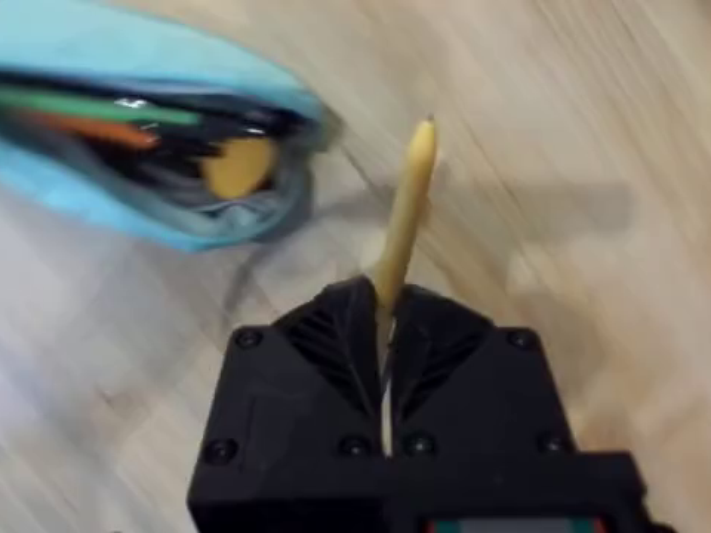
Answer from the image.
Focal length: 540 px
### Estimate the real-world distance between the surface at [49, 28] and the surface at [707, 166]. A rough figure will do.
Straight line: 0.35 m.

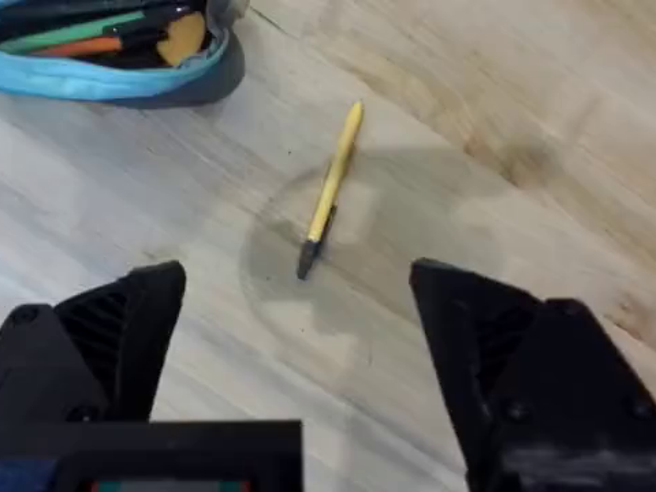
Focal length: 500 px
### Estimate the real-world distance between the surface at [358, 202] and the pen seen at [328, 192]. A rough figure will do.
Straight line: 0.03 m.

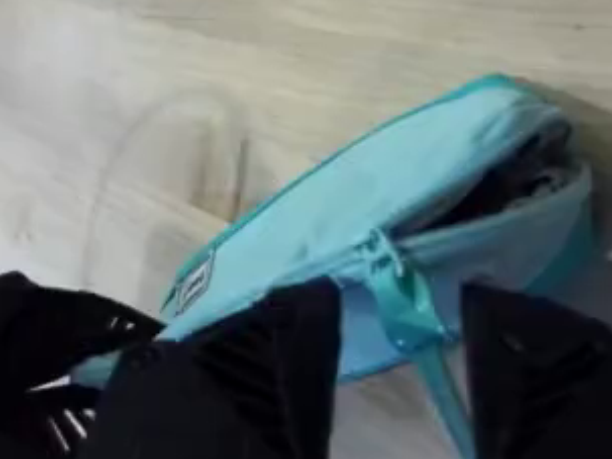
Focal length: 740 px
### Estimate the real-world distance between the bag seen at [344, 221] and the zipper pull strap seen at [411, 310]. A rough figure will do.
Straight line: 0.04 m.

